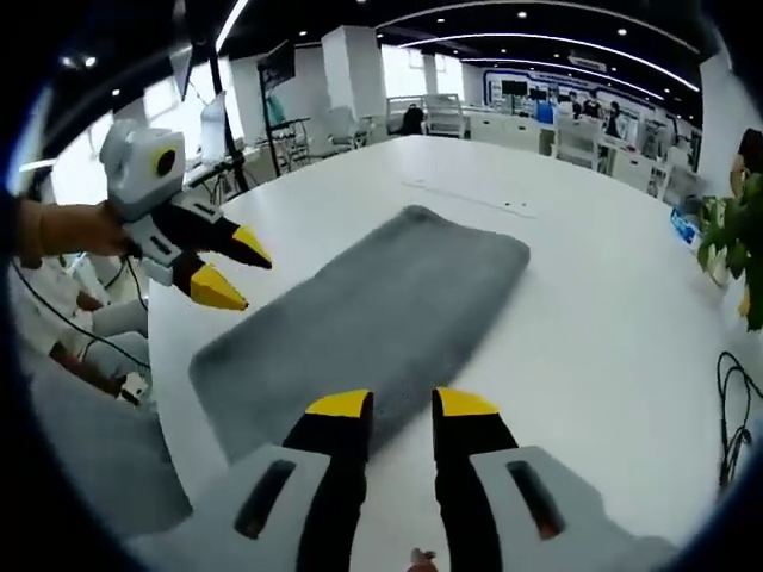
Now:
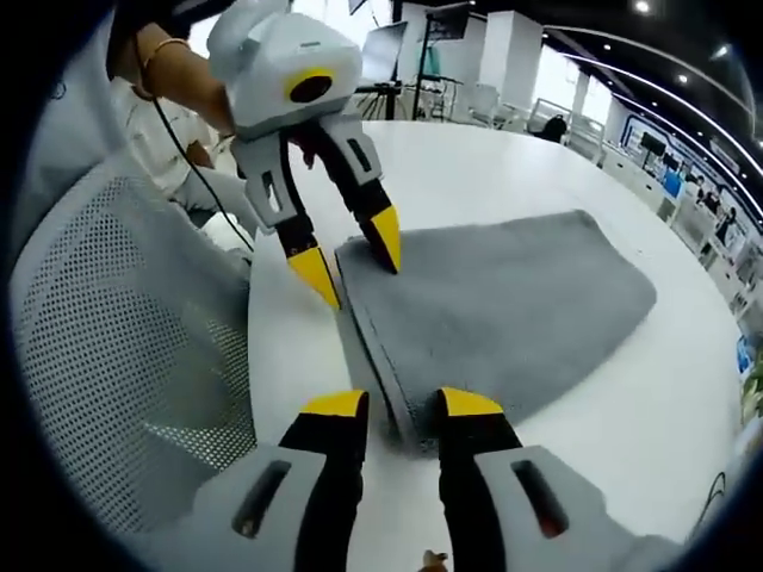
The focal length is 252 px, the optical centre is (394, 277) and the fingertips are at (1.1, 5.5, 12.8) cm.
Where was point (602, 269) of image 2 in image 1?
[456, 250]
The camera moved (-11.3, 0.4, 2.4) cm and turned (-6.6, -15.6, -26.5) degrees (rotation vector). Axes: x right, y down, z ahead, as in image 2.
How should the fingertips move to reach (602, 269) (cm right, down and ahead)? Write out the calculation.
In image 1: (456, 250)
Lens distortion: too large to triangulate
Depth ≈ 22.4 cm
Right of the camera ≈ 24.8 cm
Down from the camera ≈ -0.9 cm
Offset = (right, down, depth) − fingertips = (24.8, -0.9, 22.4) − (1.1, 5.5, 12.8) = (23.7, -6.4, 9.6) cm
Would the fingertips close on that exact spot? no
